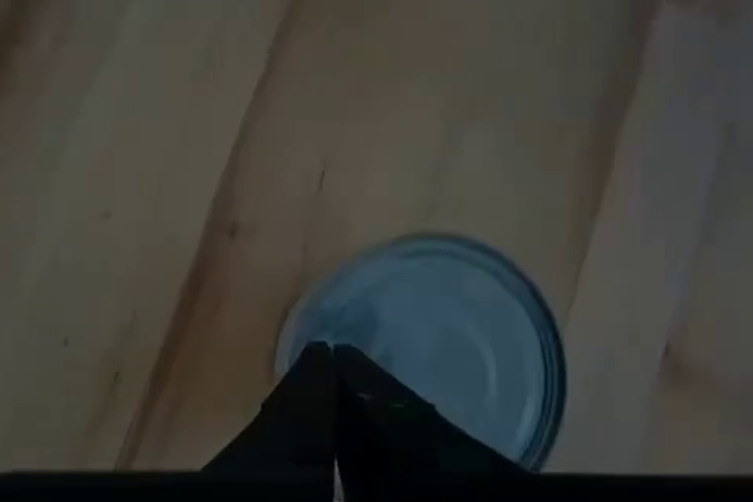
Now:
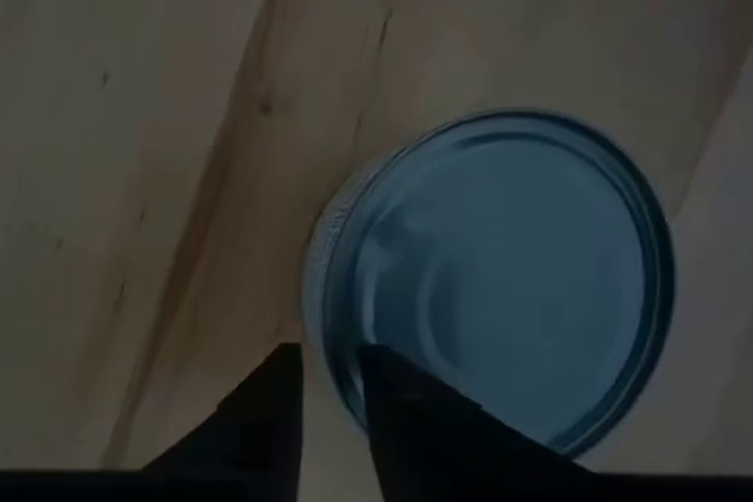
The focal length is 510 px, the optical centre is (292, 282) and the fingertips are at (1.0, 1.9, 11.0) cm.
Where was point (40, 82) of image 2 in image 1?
[57, 215]
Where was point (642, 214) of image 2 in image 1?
[537, 315]
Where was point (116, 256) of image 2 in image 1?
[113, 349]
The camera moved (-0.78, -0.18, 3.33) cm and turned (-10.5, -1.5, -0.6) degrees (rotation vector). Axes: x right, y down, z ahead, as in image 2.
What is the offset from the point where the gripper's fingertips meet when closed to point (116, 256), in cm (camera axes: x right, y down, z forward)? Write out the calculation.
Match in image 1: (113, 349)
Lens distortion: small, but the parallax is too slight for a reliable depth
Depth by eye ≈ 12.4 cm
Right of the camera = (x - centre x) · depth / focal length = (116 - 292) · 12.4 / 510 = -4.3 cm
Down from the camera = (y - centre y) · depth / focal length = (256 - 282) · 12.4 / 510 = -0.6 cm
Offset = (right, down, depth) - fingertips = (-4.3, -0.6, 12.4) - (1.0, 1.9, 11.0) = (-5.3, -2.5, 1.4) cm
Between the fingers? no
